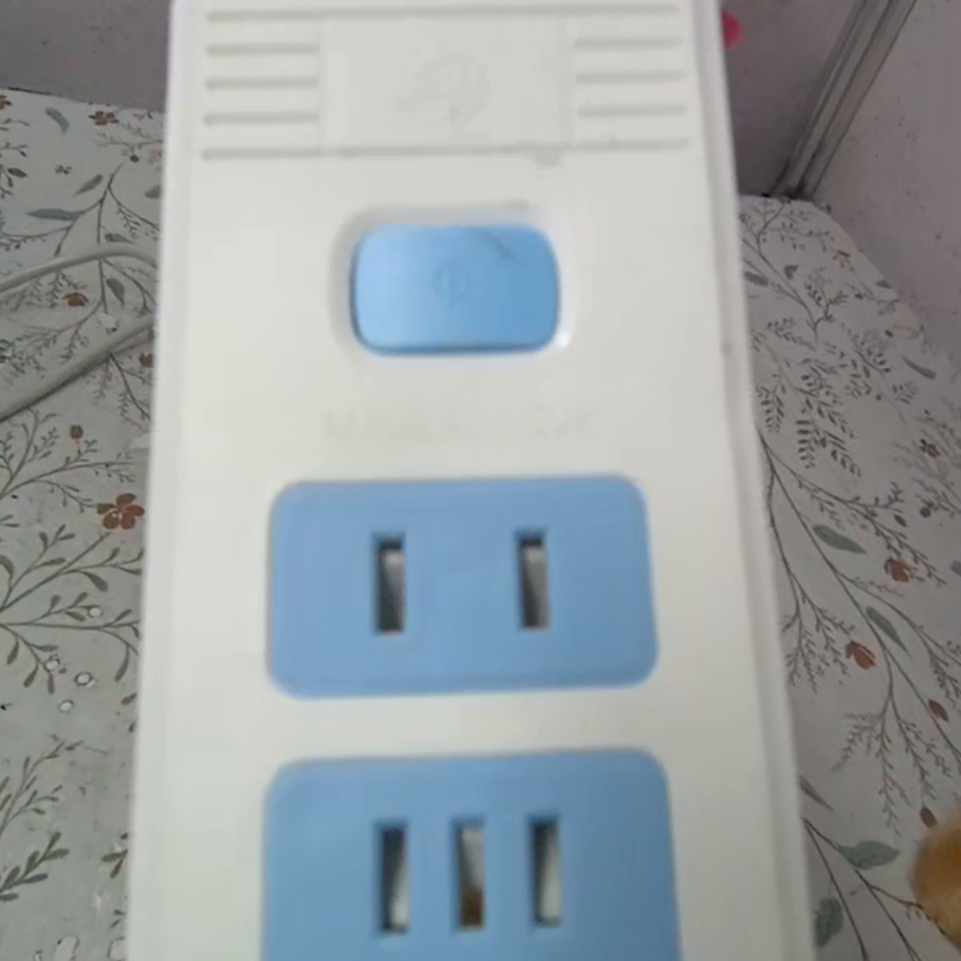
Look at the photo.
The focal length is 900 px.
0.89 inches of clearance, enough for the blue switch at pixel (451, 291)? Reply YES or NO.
YES.
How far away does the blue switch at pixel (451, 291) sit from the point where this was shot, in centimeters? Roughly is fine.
Estimated at 9 centimeters.
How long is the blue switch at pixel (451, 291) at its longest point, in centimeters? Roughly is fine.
My estimate is 2 centimeters.
